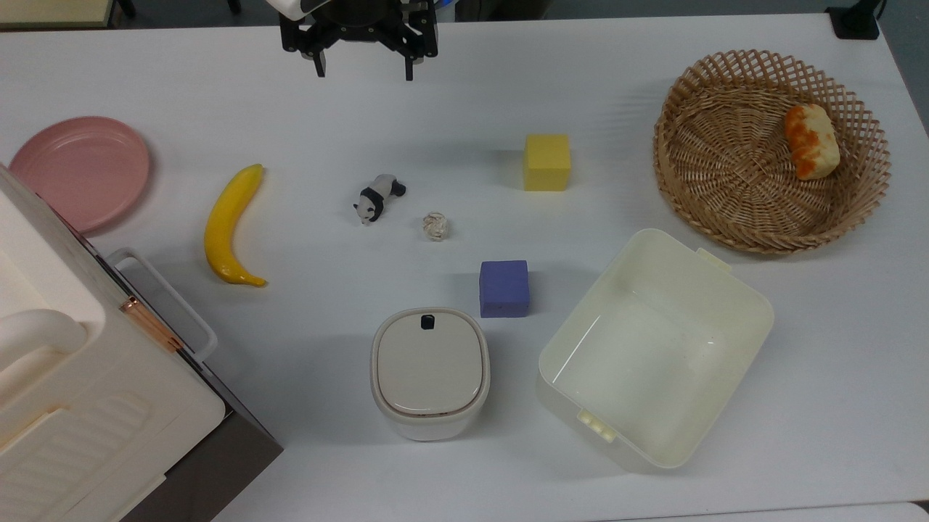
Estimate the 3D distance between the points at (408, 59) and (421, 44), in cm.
3.0
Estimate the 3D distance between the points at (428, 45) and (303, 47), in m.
0.13
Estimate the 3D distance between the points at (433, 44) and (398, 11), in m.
0.05
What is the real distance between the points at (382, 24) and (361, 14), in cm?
5.1
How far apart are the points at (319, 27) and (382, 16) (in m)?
0.09
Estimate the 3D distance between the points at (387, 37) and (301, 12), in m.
0.13
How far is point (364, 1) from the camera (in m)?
0.54
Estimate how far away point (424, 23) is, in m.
0.60
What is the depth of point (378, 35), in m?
0.61
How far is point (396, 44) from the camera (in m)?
0.62
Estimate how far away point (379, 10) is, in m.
0.56
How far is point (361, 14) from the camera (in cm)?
55.5
